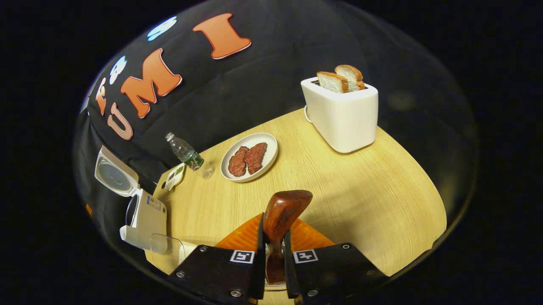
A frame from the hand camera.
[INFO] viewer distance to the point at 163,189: 0.570m
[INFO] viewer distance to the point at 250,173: 0.358m
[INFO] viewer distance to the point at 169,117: 0.514m
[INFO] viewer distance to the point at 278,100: 0.558m
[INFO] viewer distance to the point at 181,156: 0.377m
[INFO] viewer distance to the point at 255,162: 0.386m
